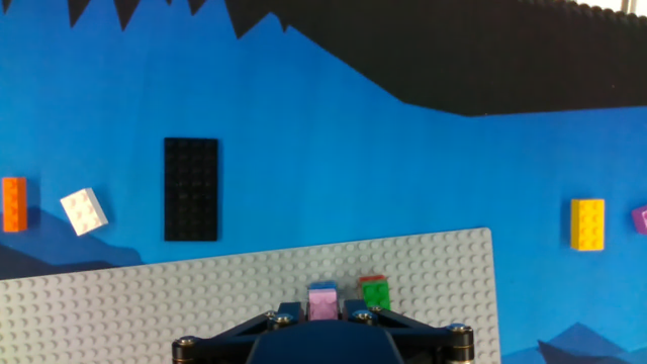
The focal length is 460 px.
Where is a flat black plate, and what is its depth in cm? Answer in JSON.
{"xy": [190, 189], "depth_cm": 28.8}
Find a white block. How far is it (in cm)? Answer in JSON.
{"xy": [83, 210], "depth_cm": 28.2}
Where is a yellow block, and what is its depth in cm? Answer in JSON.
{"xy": [587, 222], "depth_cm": 29.2}
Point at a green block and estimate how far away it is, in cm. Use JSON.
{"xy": [376, 296], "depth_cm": 28.6}
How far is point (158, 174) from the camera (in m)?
0.29
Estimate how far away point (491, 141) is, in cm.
29.6
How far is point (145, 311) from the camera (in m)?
0.29
